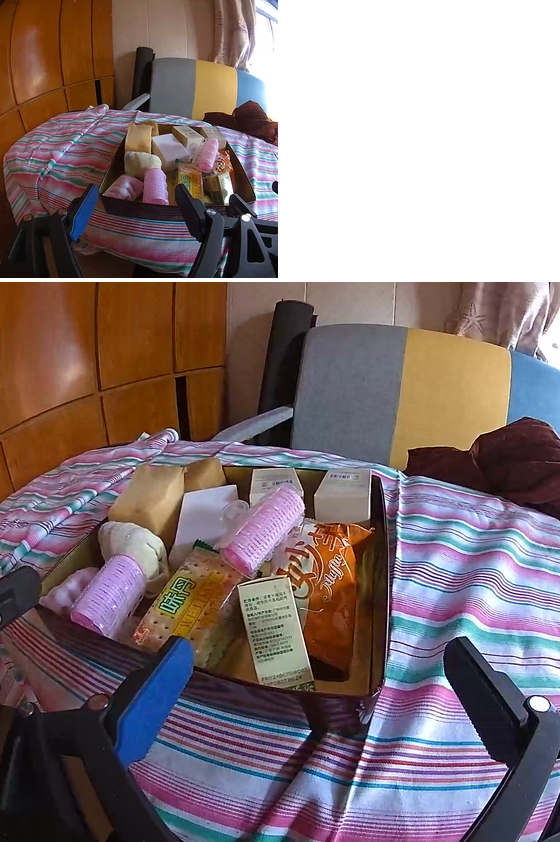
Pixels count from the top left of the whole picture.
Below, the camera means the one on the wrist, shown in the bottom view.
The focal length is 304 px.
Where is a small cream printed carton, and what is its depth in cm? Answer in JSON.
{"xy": [275, 631], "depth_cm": 15.9}
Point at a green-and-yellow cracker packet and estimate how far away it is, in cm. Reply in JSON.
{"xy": [192, 606], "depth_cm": 18.0}
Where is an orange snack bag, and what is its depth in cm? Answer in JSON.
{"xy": [335, 592], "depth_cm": 20.1}
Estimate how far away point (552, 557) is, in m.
0.33
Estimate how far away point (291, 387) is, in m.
1.10
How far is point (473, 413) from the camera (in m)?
0.83
